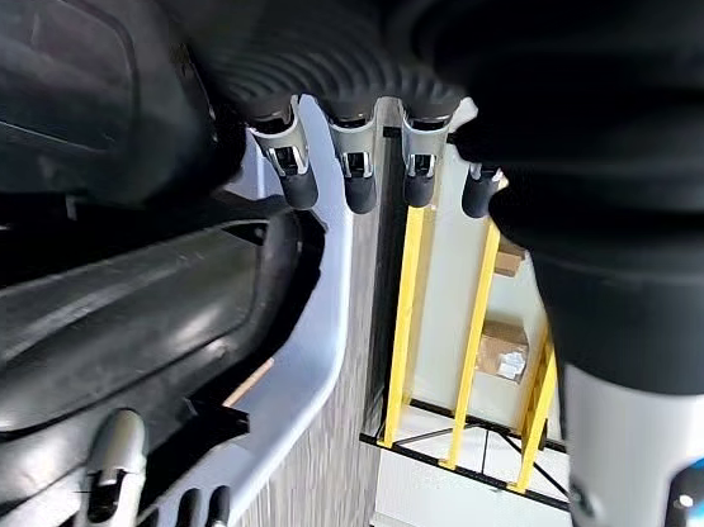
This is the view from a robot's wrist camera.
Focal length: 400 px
Prompt: Tell me if point 141,375 is farther away than point 279,399. Answer in JSON.
Response: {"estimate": false}

Prompt: point 131,454 vs point 341,252, which is further away
Answer in JSON.
Response: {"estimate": "point 341,252"}

Prompt: Which one is more in the foreground, point 251,463 or point 5,32? Answer in JSON.
Response: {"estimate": "point 5,32"}

Prompt: What's the distance between point 251,463 and point 279,399? Give it in m. Answer in JSON.
Response: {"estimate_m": 0.060}

Prompt: Could you check if point 184,426 is closer to the camera than 0.1 meters? Answer in JSON.
Response: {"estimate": false}

Prompt: What's the spatial distance between point 141,375 and point 131,454? Give it in m. Answer in JSON.
Response: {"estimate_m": 0.051}

